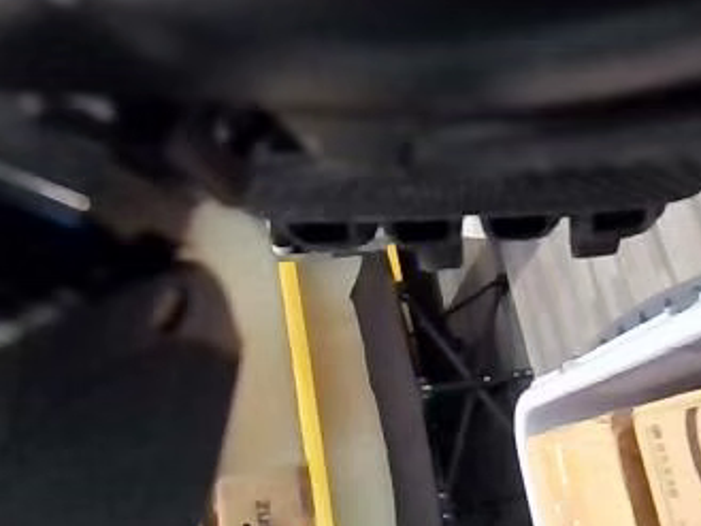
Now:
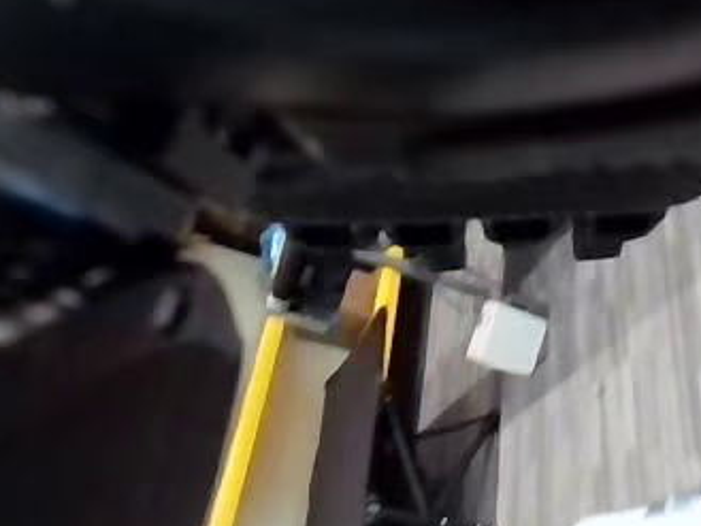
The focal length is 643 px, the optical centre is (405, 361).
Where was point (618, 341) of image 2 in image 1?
hidden
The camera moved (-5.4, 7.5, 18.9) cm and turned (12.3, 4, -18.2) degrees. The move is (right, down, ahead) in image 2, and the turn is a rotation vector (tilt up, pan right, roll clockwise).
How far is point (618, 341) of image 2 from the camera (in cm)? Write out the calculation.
Same point in image 1: hidden, so can't triangulate
Estimated depth ≈ 129.1 cm
